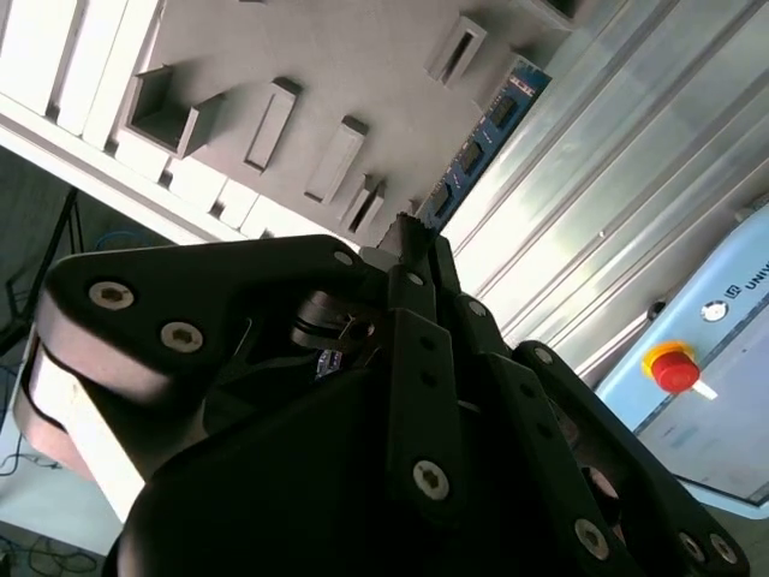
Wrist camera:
the red button real width (inches) ... 1.2
the grey holder or the pale-blue control box in front ... grey holder
the memory stick max extent (inches) ... 2.3
